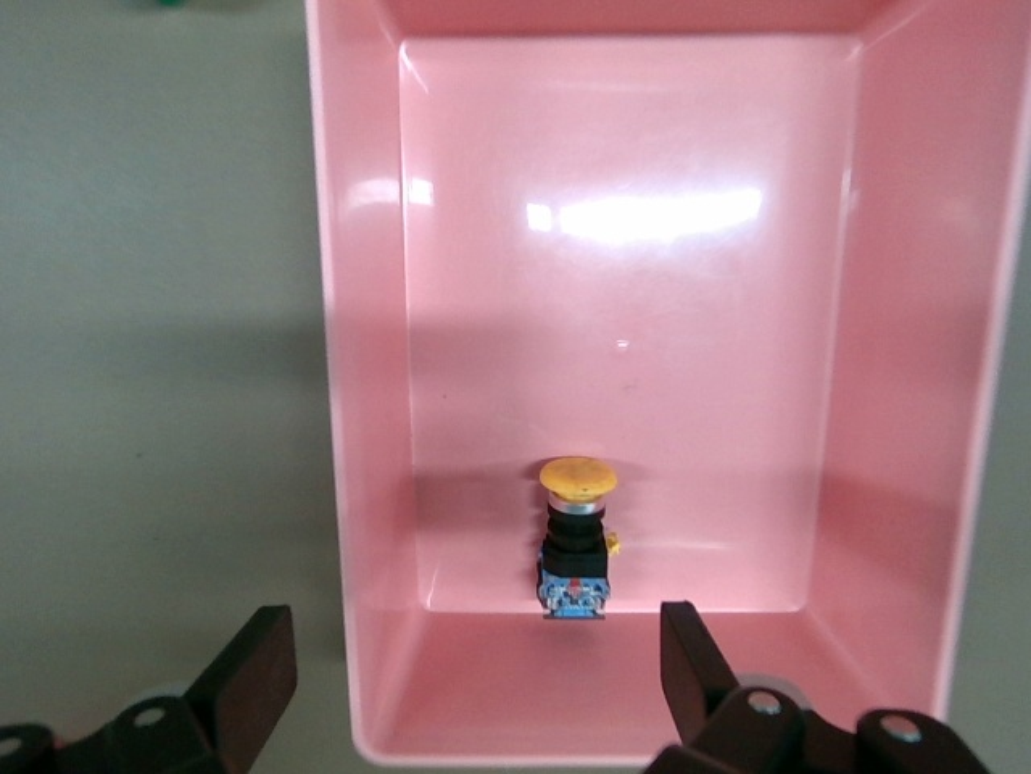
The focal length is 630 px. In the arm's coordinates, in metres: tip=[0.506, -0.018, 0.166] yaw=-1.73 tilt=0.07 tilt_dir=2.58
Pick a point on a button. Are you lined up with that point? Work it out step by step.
Button: pixel (575, 547)
Going straight down, the gripper lands at: (504, 442)
Offset right in the image ≈ 0.036 m
Offset up in the image ≈ -0.047 m
Image right, in the arm's axes = (cos(yaw), sin(yaw)) = (cos(-1.73), sin(-1.73)) = (-0.159, -0.987)
Image up, in the arm's axes = (-sin(yaw), cos(yaw)) = (0.987, -0.159)
Move = offset right * image right + offset up * image up = 0.036 * (-0.159, -0.987) + (-0.047) * (0.987, -0.159) = (-0.052, -0.028) m
New position = tip + move = (0.506, -0.018) + (-0.052, -0.028) = (0.454, -0.046) m
Length of the move = sqrt((-0.052)^2 + (-0.028)^2) = 0.059 m
Lined up (within 0.02 m)? 0.059 >= 0.02, so no
